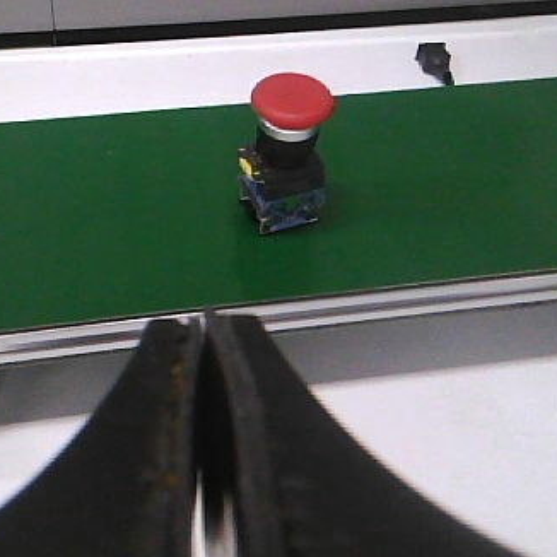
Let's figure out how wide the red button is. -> 3.7 centimeters
